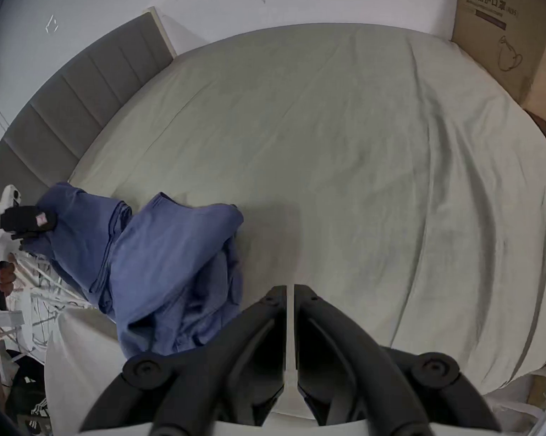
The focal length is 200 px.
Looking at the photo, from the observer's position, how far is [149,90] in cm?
58.9

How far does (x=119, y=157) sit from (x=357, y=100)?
527mm

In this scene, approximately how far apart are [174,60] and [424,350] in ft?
4.575

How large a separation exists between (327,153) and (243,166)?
0.364ft

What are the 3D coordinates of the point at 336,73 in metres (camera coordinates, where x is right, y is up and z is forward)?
(0.126, 0.299, 0.330)

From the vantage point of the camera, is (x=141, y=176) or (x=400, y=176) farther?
(x=141, y=176)

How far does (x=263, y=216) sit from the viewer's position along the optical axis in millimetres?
219

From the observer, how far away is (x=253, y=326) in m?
0.072

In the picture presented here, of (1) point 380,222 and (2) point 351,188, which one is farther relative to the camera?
(2) point 351,188

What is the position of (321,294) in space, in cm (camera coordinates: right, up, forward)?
(4.2, -6.9, 17.0)

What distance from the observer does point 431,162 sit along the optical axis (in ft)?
0.643

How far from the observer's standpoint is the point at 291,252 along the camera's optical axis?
0.637 feet

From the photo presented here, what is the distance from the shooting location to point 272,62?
0.415 meters

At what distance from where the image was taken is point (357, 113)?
26.1 centimetres

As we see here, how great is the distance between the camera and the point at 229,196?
0.799 feet

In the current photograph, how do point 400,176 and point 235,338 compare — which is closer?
point 235,338

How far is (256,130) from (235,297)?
23.6 cm

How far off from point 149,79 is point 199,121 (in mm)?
801

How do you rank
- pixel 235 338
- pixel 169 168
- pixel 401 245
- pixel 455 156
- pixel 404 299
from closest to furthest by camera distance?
pixel 235 338 < pixel 404 299 < pixel 401 245 < pixel 455 156 < pixel 169 168

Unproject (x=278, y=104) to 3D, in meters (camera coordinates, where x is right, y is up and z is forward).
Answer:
(0.007, 0.194, 0.309)

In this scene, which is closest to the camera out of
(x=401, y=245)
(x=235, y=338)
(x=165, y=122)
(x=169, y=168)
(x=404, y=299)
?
(x=235, y=338)

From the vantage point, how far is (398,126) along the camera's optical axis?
233mm

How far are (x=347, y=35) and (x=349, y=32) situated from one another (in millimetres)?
57
